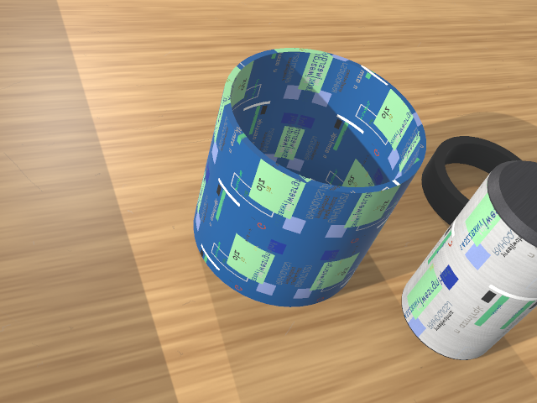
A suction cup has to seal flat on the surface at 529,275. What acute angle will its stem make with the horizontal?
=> About 0 degrees
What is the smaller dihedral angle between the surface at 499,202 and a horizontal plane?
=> About 44 degrees
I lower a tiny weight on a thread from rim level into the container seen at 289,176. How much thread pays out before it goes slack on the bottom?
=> About 4.1 inches
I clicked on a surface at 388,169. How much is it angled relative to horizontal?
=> About 90 degrees
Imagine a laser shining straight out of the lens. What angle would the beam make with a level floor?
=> About 47 degrees
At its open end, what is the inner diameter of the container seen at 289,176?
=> About 4.3 inches
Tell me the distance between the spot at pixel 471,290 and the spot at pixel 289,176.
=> About 5.0 inches
